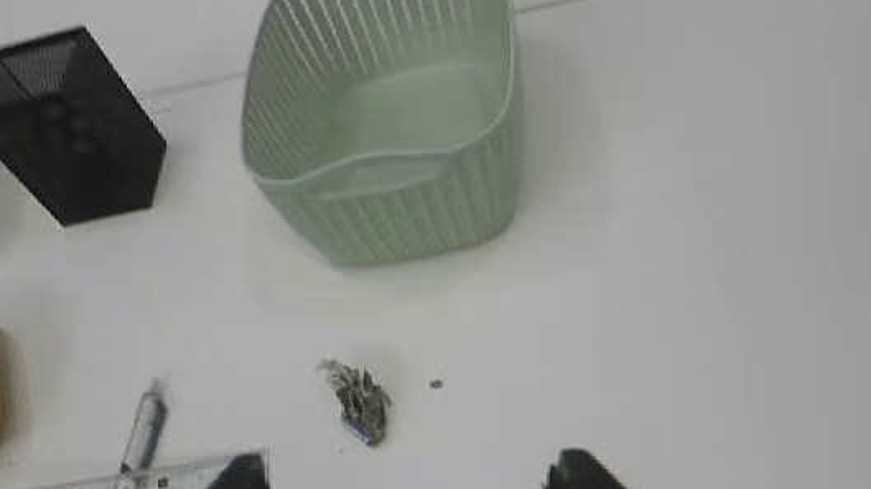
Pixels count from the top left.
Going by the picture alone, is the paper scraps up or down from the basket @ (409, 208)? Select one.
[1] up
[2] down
2
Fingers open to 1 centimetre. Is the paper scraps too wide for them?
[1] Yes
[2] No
1
